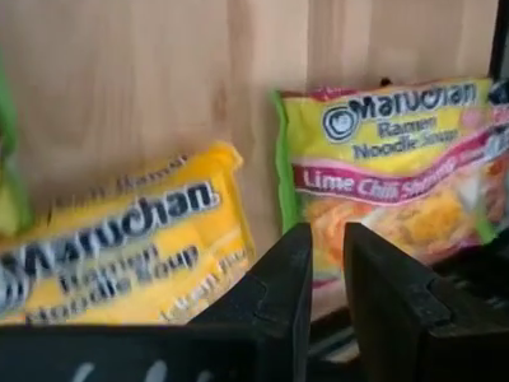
### To put the yellow Maruchan packet near (135,254) at the chili shrimp packet near (393,150), which way in the frame must it move? Answer with up or down.
up

### Direction check: does moving the chili shrimp packet near (393,150) to the yellow Maruchan packet near (135,254) mean going left or right in the image?
left

### Is 4.1 inches forward too short, in the sense that the gripper's fingertips would stop short of the yellow Maruchan packet near (135,254)? Return a boolean.
false

